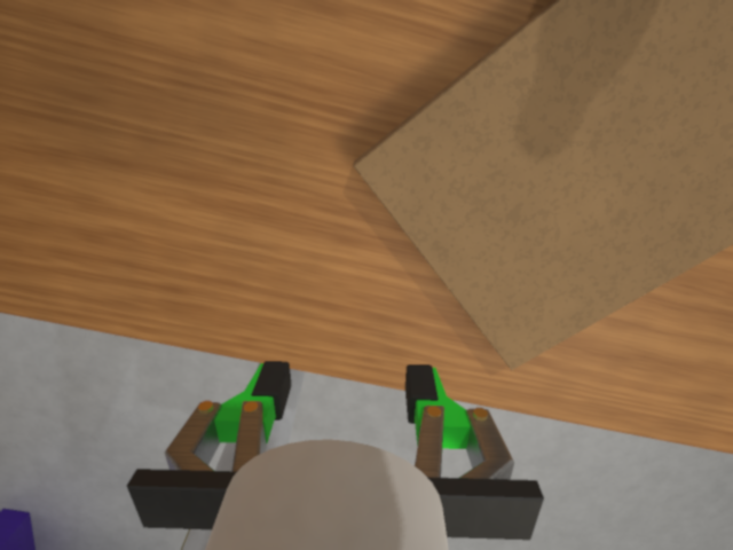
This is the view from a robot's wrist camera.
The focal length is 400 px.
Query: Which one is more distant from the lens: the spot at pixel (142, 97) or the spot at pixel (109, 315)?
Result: The spot at pixel (109, 315)
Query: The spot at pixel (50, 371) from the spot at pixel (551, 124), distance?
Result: 180.2 centimeters
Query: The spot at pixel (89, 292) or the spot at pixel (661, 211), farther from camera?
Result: The spot at pixel (89, 292)
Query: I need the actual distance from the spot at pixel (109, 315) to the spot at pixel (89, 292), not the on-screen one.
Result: 2.0 centimeters
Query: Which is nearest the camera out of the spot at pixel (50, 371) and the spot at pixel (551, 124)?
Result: The spot at pixel (551, 124)
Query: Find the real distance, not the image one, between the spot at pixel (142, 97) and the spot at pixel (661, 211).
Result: 30.4 centimeters
